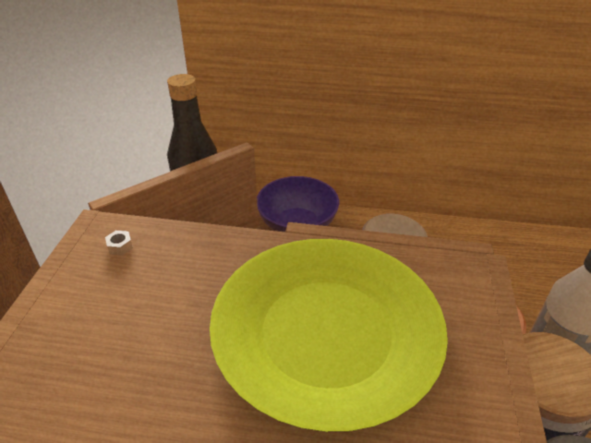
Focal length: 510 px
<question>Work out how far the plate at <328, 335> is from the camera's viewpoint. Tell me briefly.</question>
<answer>Looks like 14.3 inches.</answer>
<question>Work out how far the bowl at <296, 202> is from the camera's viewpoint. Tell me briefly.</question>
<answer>Looks like 29.3 inches.</answer>
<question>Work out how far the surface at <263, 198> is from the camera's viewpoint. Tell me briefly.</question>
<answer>Looks like 28.2 inches.</answer>
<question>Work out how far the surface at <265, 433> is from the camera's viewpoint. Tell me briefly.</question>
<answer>Looks like 12.3 inches.</answer>
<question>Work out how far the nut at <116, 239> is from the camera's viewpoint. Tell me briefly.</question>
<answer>Looks like 17.2 inches.</answer>
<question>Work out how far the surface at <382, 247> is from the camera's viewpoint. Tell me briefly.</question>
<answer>Looks like 17.2 inches.</answer>
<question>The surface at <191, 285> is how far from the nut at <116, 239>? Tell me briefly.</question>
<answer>About 3.4 inches apart.</answer>
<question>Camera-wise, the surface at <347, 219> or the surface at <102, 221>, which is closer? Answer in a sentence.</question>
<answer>The surface at <102, 221> is nearer.</answer>
